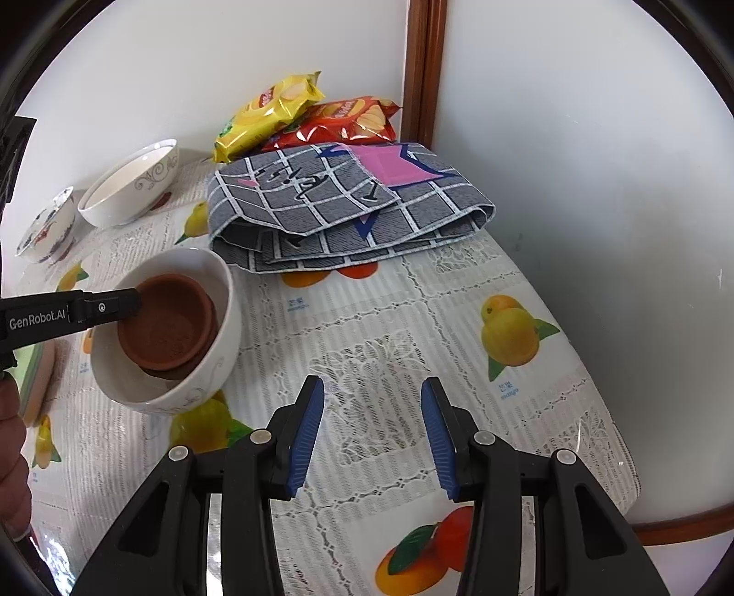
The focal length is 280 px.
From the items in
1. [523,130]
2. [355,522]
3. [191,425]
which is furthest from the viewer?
[523,130]

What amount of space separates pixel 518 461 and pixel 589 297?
32.8 centimetres

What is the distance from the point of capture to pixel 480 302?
0.224m

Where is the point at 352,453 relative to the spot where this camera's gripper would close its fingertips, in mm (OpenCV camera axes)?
(-13, 49, 27)

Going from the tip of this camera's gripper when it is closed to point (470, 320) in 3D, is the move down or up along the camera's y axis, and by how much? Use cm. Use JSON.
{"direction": "up", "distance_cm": 3.0}

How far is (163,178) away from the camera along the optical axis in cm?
28.1

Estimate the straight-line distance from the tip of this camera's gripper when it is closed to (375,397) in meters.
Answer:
0.052

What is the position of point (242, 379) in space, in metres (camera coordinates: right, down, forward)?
(-0.092, 0.047, 0.180)

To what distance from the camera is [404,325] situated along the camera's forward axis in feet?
0.684

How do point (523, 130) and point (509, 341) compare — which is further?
point (523, 130)

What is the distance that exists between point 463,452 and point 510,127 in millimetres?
423

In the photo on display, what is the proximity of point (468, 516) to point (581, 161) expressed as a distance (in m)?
0.365

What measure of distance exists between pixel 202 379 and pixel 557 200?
1.329 ft

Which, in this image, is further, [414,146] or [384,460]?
[414,146]

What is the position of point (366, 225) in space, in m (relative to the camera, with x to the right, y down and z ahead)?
(-0.005, -0.077, 0.242)

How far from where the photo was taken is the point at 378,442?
6.34 inches

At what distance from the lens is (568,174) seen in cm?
25.3

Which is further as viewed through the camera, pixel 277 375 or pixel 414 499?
pixel 277 375

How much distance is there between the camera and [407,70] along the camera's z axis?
1.308ft

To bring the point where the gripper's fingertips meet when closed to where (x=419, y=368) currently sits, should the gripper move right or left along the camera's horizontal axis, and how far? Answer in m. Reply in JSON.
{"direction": "right", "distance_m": 0.031}

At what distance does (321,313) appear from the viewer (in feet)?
0.696

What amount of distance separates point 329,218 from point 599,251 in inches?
12.01

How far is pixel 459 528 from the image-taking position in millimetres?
129

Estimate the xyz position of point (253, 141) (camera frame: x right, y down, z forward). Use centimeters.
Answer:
(-17.1, -24.4, 32.4)

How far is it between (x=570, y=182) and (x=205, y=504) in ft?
1.340

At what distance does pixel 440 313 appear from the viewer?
21.6 centimetres

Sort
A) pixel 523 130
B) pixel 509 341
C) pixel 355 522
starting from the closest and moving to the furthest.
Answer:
pixel 355 522 → pixel 509 341 → pixel 523 130
